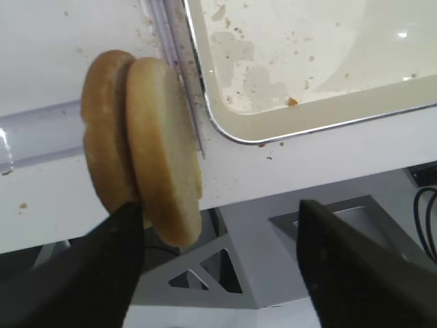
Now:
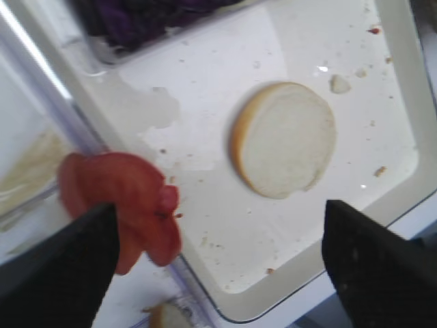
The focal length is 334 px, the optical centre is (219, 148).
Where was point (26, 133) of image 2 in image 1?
out of view
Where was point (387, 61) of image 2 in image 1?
out of view
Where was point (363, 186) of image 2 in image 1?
out of view
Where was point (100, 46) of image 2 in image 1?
out of view
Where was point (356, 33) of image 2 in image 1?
out of view
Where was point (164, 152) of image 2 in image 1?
out of view
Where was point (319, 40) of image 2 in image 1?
out of view
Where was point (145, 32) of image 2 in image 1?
out of view
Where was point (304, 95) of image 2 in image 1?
out of view
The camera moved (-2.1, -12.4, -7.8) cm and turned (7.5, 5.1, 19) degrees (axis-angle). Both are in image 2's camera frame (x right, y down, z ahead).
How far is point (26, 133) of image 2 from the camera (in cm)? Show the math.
Same point in image 1: out of view, so can't triangulate
Depth by eye ≈ 21.6 cm
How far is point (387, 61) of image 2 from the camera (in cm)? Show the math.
Same point in image 1: out of view, so can't triangulate
Depth by eye ≈ 28.8 cm
